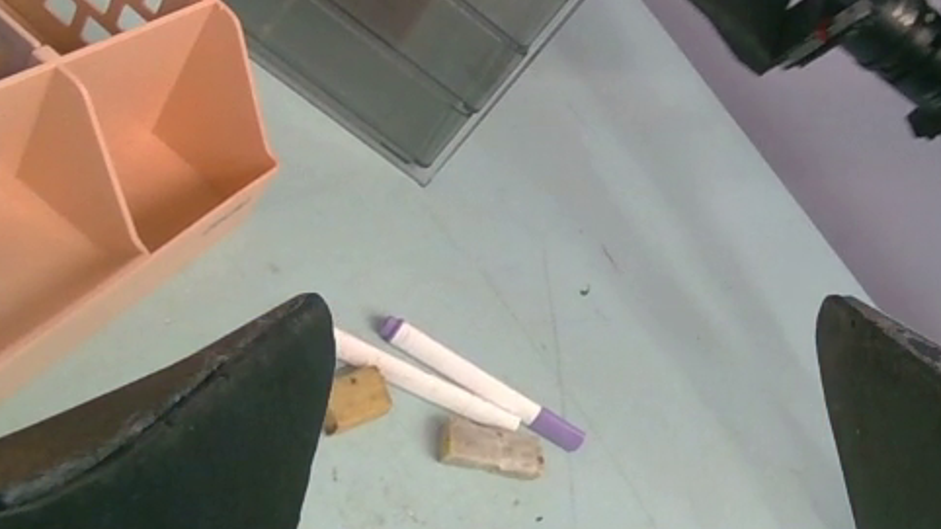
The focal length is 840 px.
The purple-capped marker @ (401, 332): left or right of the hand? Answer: Left
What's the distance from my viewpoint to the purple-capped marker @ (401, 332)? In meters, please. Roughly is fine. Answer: 0.41 meters
